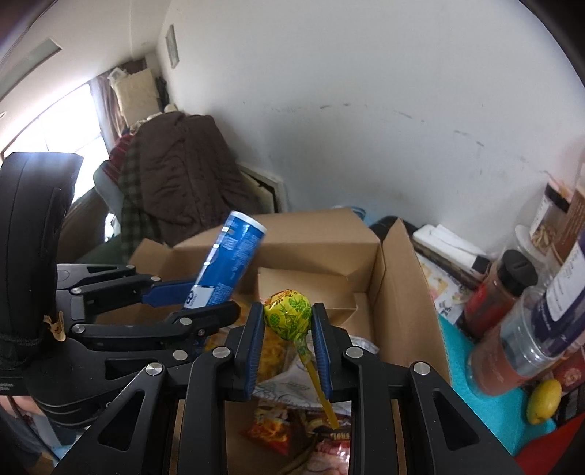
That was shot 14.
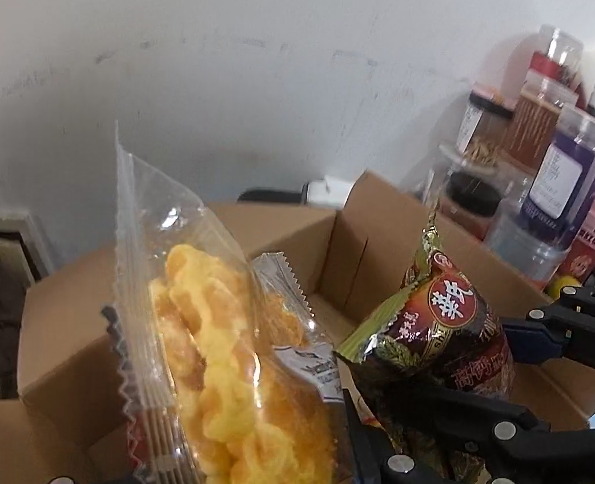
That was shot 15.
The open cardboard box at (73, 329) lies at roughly 16 cm from the camera.
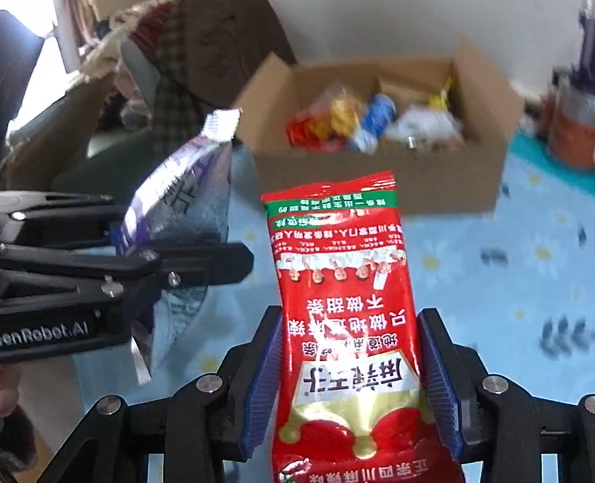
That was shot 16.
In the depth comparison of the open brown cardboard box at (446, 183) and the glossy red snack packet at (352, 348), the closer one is the glossy red snack packet.
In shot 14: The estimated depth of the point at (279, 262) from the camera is 24 cm.
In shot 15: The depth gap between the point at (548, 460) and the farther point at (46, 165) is 41 cm.
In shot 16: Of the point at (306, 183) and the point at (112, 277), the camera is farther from the point at (306, 183).
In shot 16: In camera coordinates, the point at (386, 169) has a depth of 28 cm.
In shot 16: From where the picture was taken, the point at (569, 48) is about 38 cm away.
